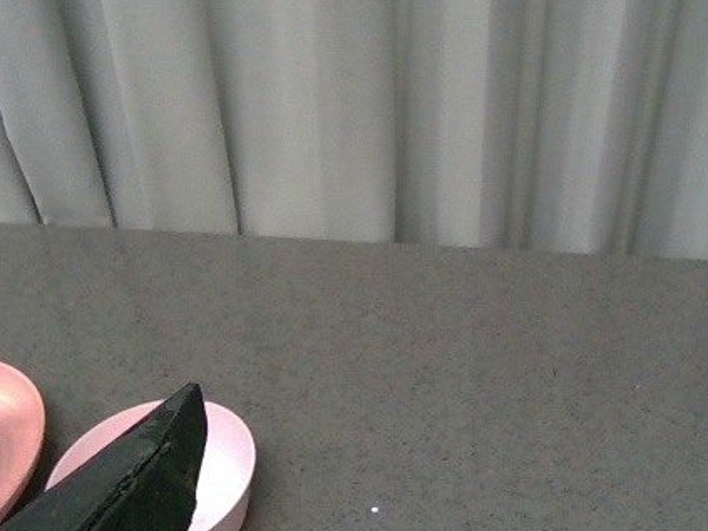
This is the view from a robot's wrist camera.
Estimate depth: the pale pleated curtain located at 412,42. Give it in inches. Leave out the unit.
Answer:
25.6
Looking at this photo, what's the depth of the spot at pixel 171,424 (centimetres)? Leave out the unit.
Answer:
8.9
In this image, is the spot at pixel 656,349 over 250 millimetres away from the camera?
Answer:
Yes
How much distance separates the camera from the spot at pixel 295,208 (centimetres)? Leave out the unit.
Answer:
74.5
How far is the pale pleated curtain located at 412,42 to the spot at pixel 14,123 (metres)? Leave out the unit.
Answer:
0.413
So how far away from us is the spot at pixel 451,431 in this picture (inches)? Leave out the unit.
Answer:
19.4
